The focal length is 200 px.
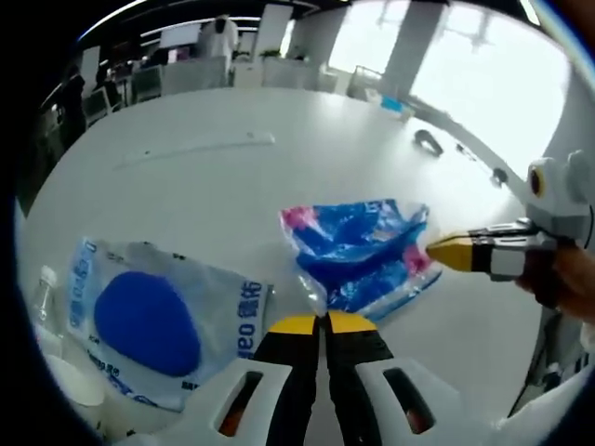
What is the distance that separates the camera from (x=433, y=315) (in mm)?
164

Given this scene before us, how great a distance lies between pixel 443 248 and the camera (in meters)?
0.151

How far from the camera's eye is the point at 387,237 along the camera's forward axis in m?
0.162

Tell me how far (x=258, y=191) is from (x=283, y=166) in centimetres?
6.6

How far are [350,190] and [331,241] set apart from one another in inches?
5.47

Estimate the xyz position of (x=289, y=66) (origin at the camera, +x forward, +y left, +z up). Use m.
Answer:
(1.004, 0.185, 1.109)

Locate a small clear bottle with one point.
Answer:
[44,290]

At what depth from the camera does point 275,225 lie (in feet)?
0.643

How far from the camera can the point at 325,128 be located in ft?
1.357

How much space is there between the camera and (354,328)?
0.283 ft

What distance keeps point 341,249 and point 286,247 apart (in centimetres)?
6.0

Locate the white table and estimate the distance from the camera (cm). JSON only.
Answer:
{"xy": [279, 177], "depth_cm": 25.0}

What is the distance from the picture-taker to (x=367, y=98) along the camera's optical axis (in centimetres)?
117.7

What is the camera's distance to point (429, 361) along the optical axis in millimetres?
130

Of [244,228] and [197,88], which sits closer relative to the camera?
[244,228]

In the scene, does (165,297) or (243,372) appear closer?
(243,372)

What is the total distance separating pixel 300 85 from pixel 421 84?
5.435ft

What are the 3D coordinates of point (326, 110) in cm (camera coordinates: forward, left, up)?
(54.0, -3.2, 37.2)

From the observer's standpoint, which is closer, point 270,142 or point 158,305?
point 158,305
